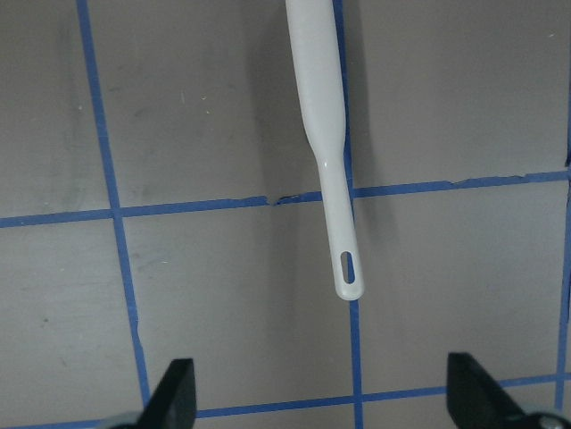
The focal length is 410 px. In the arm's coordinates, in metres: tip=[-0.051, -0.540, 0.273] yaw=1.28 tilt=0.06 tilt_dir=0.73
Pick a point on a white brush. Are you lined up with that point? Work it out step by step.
White brush: pixel (310, 17)
Spot straight below the gripper: (287, 235)
Offset right in the picture ≈ 0.020 m
Offset up in the picture ≈ 0.195 m
Picture right, in the arm's axes = (cos(yaw), sin(yaw)) = (cos(1.28), sin(1.28)) = (0.287, 0.958)
Picture up, in the arm's axes = (-sin(yaw), cos(yaw)) = (-0.958, 0.287)
Move = offset right × picture right + offset up × picture up = 0.020 × (0.287, 0.958) + 0.195 × (-0.958, 0.287) = (-0.181, 0.075) m
New position = tip + move = (-0.051, -0.540) + (-0.181, 0.075) = (-0.232, -0.465) m
Length of the move = √((-0.181)² + 0.075²) = 0.196 m
Lined up (within 0.02 m)? 0.196 ≥ 0.02, so no
